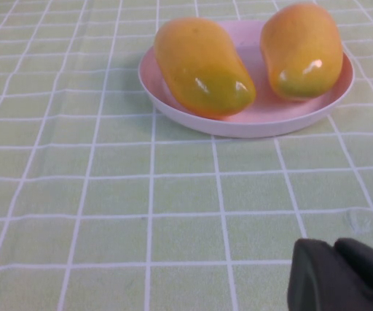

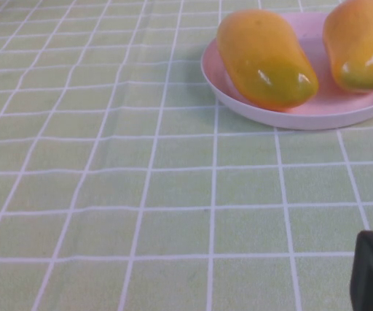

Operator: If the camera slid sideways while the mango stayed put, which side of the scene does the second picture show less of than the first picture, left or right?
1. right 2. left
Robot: 1.
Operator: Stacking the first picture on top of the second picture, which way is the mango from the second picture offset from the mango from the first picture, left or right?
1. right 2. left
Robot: 1.
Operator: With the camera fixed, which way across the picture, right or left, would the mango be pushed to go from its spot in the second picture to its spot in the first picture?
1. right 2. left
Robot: 2.
